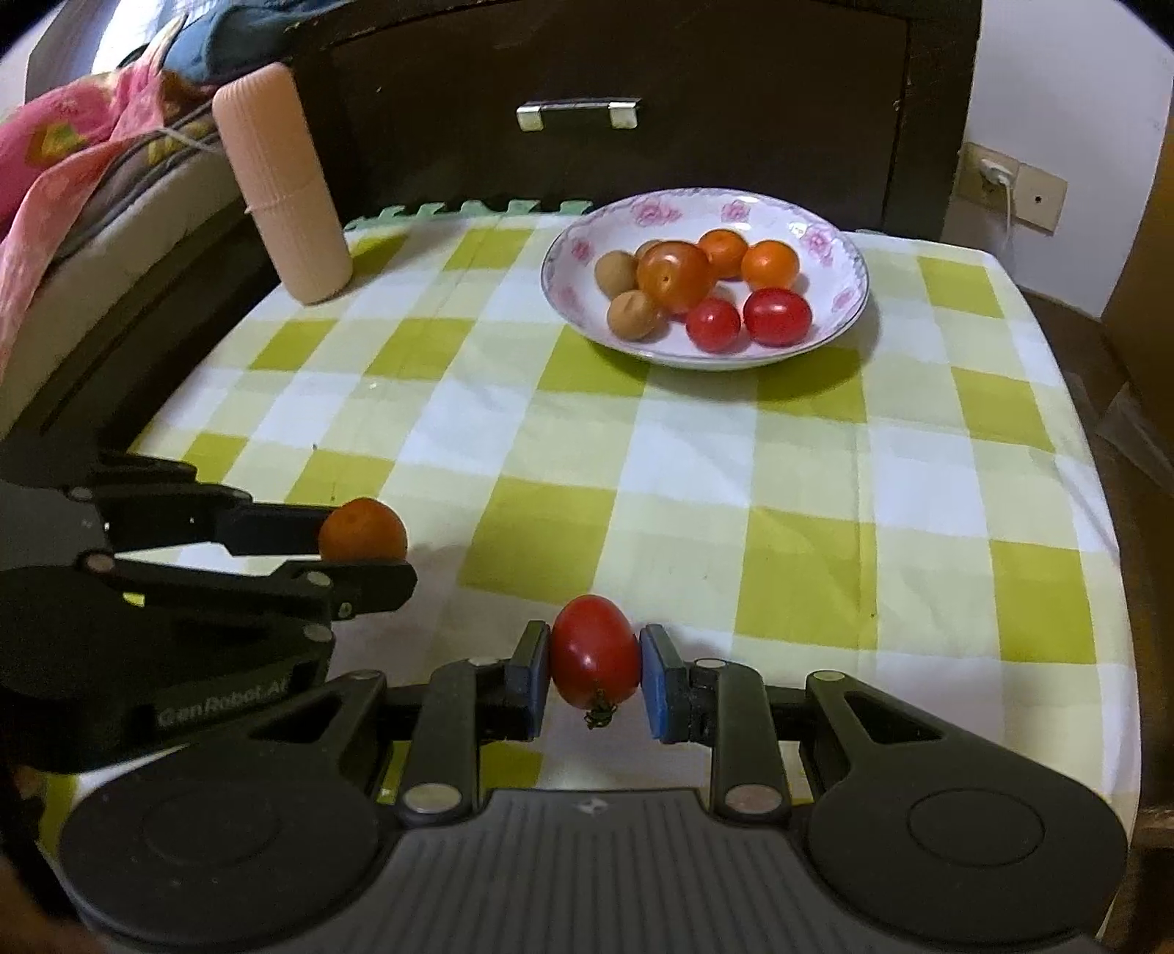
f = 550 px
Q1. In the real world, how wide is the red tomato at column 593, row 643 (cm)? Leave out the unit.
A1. 2.8

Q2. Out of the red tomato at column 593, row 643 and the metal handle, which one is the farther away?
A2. metal handle

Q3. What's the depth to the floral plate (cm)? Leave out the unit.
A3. 27.2

